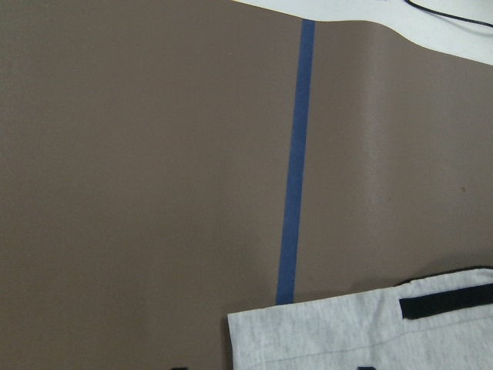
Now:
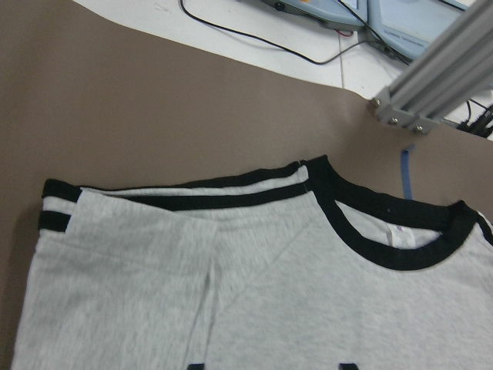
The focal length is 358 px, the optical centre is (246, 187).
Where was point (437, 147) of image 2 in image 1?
out of view
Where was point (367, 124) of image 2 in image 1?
out of view
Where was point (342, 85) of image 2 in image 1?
out of view
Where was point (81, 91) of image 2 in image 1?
[422, 141]
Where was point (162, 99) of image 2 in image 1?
out of view
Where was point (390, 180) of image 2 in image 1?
out of view
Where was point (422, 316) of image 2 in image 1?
out of view
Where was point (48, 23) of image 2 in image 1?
[365, 58]
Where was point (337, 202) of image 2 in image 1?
out of view
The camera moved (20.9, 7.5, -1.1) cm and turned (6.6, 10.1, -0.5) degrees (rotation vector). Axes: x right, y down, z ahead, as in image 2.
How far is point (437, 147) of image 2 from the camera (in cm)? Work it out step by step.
Match in image 1: out of view, so can't triangulate
Estimated depth ≈ 39.7 cm
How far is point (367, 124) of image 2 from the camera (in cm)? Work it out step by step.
Match in image 1: out of view, so can't triangulate
Estimated depth ≈ 37.4 cm
